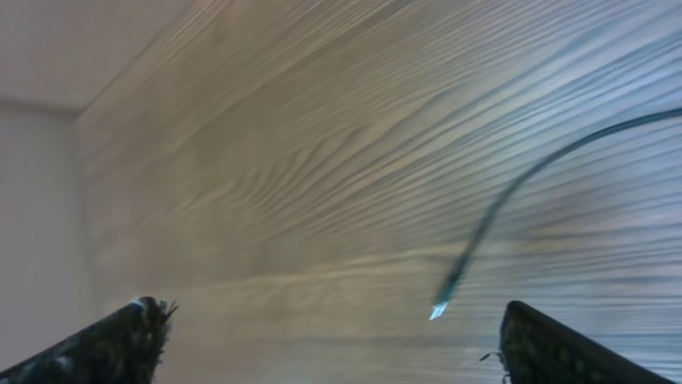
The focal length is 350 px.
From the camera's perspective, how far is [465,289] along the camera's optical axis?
273mm

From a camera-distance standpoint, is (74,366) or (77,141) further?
(77,141)

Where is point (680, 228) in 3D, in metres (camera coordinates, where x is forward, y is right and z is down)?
(0.201, 0.201, 0.023)

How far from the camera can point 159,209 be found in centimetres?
53.0

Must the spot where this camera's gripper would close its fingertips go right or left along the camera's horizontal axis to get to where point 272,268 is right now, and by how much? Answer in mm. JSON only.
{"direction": "left", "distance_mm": 75}

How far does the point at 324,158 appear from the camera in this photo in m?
0.35

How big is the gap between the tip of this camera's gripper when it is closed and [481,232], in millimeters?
202

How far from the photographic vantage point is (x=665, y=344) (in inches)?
8.15

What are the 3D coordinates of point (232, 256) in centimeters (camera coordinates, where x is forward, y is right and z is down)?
(43.3, -13.2, 8.3)

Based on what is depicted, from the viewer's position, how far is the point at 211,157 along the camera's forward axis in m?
0.45

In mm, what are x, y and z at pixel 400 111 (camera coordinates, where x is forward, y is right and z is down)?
(299, 54, -68)

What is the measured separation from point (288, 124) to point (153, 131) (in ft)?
0.93

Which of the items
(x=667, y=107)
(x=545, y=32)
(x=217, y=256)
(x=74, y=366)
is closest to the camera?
(x=74, y=366)

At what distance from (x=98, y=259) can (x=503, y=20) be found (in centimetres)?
76.7

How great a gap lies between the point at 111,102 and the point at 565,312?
717 millimetres

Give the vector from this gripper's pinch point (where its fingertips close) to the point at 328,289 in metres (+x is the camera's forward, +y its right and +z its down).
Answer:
(0.255, -0.009, 0.066)

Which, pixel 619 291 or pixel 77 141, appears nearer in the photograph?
pixel 619 291

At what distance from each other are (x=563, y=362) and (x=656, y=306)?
20.7cm

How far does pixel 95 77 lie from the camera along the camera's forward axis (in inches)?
23.03

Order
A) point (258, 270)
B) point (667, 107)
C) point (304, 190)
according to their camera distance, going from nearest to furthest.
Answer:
point (667, 107) → point (304, 190) → point (258, 270)

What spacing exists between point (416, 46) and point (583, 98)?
0.13 metres

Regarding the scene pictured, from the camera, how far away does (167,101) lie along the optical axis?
1.668ft

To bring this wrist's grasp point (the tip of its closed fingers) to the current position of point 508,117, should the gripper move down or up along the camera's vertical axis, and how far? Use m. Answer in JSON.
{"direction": "up", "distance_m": 0.087}

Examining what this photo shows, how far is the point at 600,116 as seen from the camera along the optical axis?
0.723 ft

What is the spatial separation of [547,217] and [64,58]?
67.0 cm

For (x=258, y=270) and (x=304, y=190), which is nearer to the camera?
(x=304, y=190)

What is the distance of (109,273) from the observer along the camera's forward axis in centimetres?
64.3
